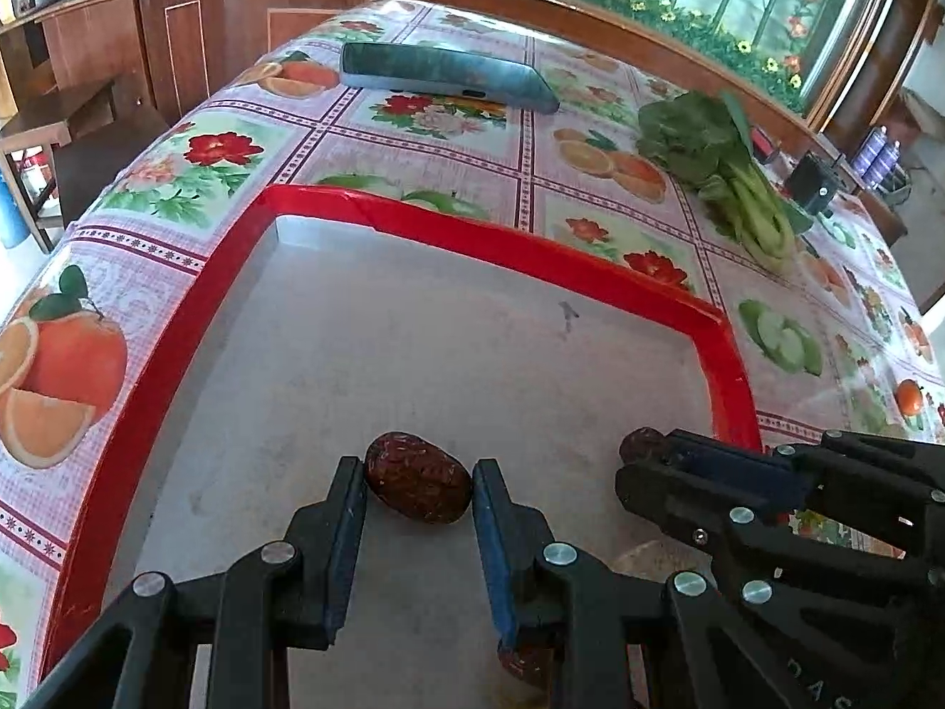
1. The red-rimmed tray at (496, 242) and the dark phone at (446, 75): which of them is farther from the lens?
the dark phone
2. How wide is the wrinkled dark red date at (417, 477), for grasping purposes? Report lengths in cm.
2.1 cm
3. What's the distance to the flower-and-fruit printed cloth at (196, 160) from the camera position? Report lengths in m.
0.188 m
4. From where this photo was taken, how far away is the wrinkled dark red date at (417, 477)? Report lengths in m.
0.112 m
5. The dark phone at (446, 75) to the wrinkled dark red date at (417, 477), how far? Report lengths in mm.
282 mm
